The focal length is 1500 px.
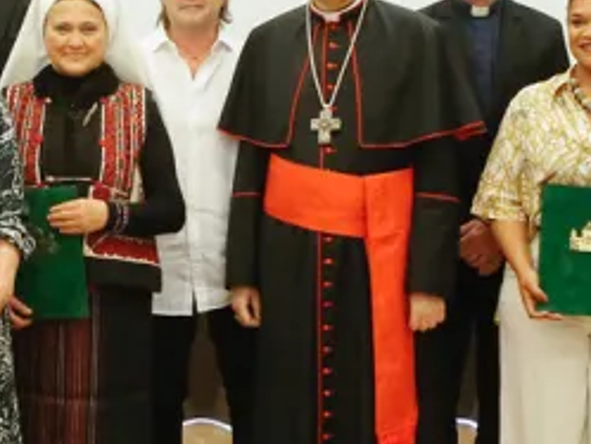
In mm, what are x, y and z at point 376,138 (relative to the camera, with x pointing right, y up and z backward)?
(173, 184, -3358)

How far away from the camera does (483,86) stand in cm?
381

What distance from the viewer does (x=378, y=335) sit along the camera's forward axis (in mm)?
3368

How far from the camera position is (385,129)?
3.36 meters

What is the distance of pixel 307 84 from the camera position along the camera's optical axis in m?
3.40

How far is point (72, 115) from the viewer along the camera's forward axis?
3162 millimetres

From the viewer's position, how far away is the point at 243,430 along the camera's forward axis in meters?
3.83

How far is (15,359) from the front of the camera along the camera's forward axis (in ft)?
10.4

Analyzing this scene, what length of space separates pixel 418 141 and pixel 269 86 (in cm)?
36

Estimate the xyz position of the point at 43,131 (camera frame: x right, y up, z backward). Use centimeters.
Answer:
(-54, 19, -316)

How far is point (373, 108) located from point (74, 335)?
83cm

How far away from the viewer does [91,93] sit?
3.17 metres

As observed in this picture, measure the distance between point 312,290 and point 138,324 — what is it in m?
0.40

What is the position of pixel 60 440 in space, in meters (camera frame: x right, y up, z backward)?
(-0.50, -0.47, -3.18)

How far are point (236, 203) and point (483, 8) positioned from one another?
861 mm

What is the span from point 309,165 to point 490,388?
896 mm

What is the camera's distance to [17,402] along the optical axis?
3.12m
